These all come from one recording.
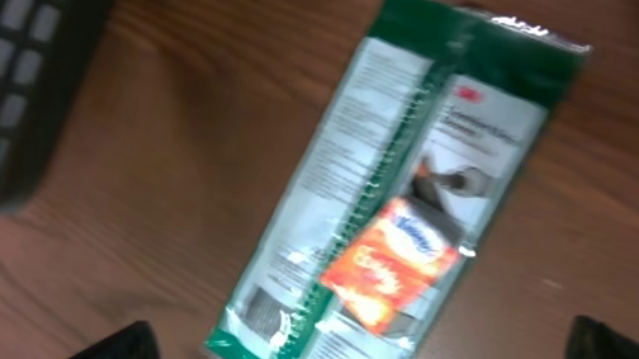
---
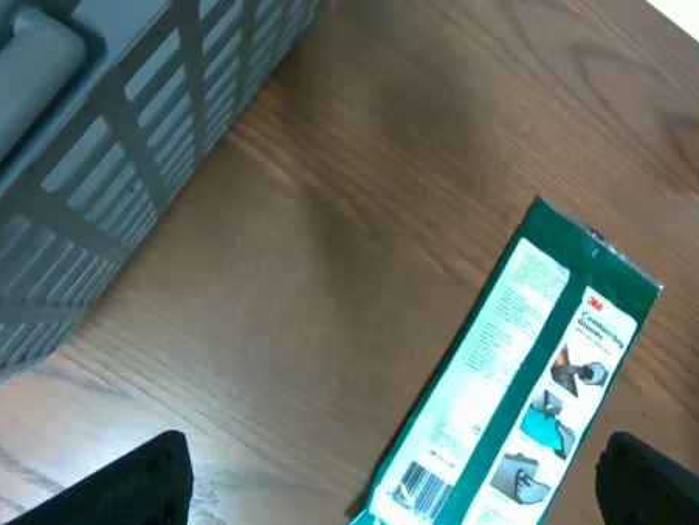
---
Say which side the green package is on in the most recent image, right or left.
right
